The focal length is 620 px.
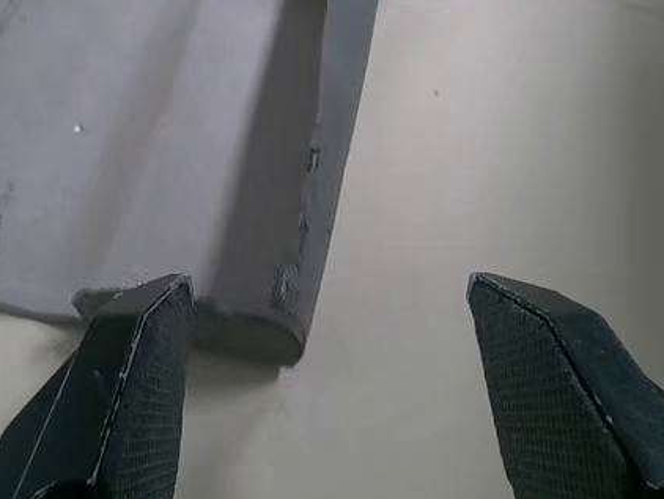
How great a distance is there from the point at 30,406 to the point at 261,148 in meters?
0.139

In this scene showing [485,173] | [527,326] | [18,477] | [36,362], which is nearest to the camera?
[18,477]

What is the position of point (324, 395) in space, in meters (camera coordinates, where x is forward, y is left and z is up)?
(0.155, 0.002, -0.036)

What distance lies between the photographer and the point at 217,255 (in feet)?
0.577

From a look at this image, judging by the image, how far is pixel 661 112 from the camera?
22.1 centimetres

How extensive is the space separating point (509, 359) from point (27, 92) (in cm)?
16.1

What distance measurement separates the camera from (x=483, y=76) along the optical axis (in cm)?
22.0

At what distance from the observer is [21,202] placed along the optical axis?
0.176 meters

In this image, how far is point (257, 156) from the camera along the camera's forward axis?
0.193 m

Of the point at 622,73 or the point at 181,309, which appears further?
the point at 622,73

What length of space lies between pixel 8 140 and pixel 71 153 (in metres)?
0.019

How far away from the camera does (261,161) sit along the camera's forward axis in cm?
19.3

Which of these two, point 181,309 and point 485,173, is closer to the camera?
point 181,309

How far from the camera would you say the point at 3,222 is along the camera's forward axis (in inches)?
6.78

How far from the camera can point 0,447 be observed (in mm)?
61

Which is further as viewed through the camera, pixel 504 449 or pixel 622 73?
pixel 622 73

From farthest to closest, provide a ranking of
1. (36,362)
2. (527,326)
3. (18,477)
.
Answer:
(36,362), (527,326), (18,477)

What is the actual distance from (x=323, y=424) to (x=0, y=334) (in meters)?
0.088

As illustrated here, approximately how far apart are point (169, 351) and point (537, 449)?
0.051m

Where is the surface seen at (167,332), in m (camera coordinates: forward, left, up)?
(0.088, 0.024, -0.012)

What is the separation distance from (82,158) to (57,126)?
14 millimetres

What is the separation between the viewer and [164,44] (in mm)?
211

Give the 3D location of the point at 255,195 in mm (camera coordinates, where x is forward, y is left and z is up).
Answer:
(187, 23, 16)
